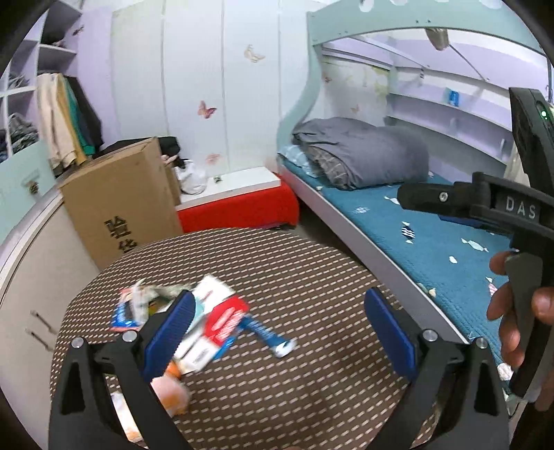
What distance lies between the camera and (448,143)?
120.0cm

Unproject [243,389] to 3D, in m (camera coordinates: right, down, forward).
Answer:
(-0.037, 0.172, 0.180)

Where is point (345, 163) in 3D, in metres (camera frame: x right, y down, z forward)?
(0.361, -0.361, 1.066)

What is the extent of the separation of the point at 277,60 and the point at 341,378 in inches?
66.21

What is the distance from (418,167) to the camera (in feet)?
3.89

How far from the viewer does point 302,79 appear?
1297 mm

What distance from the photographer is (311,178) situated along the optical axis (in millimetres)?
1281

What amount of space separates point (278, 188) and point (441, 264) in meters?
1.05

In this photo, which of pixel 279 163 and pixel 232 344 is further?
pixel 279 163

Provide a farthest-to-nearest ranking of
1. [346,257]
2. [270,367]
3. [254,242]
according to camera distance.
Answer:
[254,242] → [346,257] → [270,367]

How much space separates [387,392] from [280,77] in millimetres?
1682

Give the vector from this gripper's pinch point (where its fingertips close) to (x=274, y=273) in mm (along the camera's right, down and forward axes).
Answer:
(-7, 31, 189)

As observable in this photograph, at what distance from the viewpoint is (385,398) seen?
6.12 inches

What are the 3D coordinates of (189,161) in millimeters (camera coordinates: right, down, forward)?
(-591, -459, 1265)

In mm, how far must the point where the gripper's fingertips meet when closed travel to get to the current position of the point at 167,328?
73

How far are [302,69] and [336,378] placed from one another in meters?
1.74

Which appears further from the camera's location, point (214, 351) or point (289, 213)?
point (289, 213)

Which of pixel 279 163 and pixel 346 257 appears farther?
pixel 279 163

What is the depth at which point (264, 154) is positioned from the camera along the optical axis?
5.117 feet

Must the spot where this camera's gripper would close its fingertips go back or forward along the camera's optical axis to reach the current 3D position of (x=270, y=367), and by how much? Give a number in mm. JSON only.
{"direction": "forward", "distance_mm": 72}

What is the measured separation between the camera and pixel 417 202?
0.394ft

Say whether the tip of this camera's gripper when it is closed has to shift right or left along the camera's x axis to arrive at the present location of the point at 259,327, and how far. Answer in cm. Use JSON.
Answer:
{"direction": "left", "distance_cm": 2.3}

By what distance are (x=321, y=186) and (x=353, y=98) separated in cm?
102.0

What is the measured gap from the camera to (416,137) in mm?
1184

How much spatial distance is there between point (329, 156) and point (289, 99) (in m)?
0.65

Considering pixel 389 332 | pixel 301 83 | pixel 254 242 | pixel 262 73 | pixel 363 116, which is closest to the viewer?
pixel 389 332

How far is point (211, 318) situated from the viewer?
22.1cm
